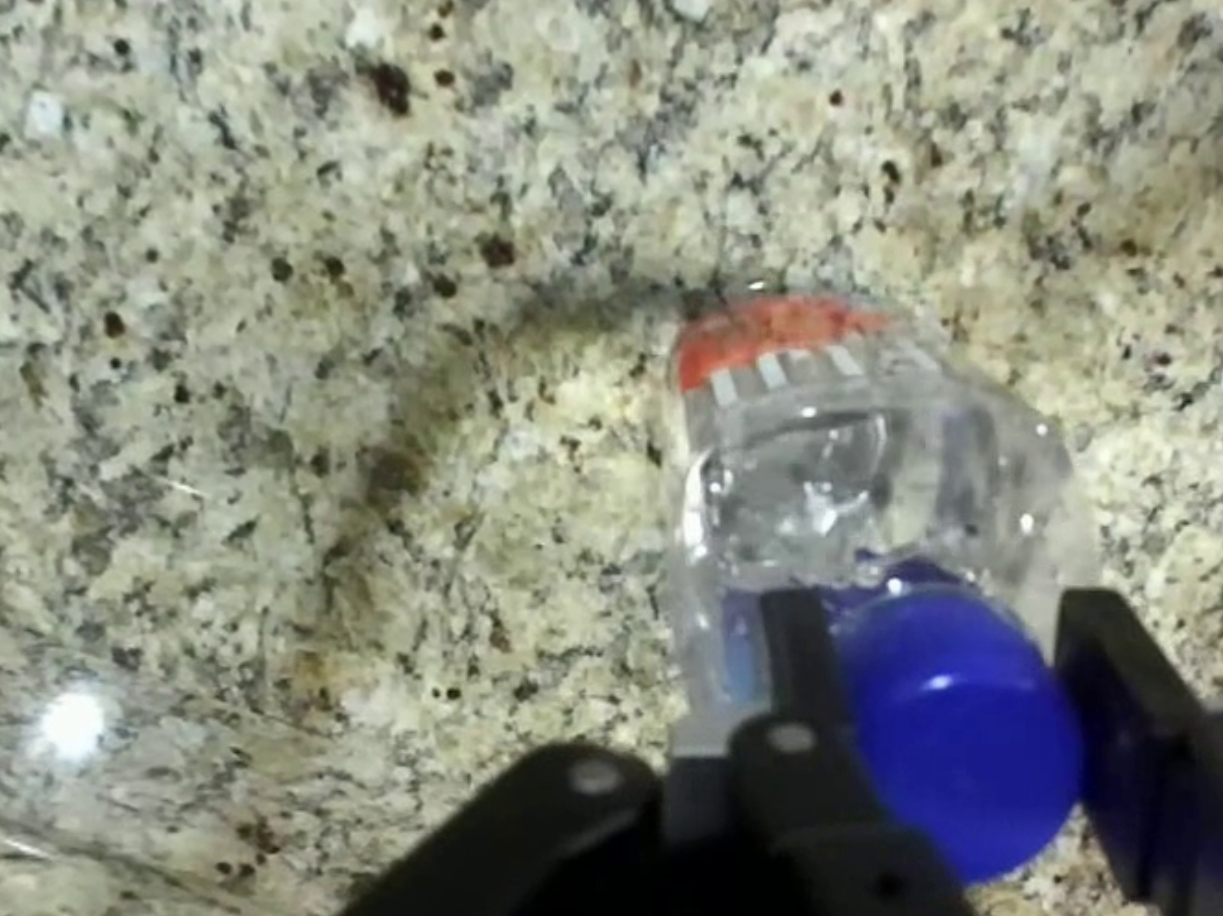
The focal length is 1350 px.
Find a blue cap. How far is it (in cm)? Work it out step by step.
Location: (959, 706)
Edges: (898, 596), (1029, 858)
Size in the image = √((1029 − 898)² + (858 − 596)²) = 293 px
True size ≈ 3.4 cm
Distance = focal length × true size ÷ size in the image = 1350 × 3.4 ÷ 293 = 15.7 cm
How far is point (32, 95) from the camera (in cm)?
29.8
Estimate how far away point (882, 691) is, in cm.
15.4
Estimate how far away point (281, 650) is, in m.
0.341
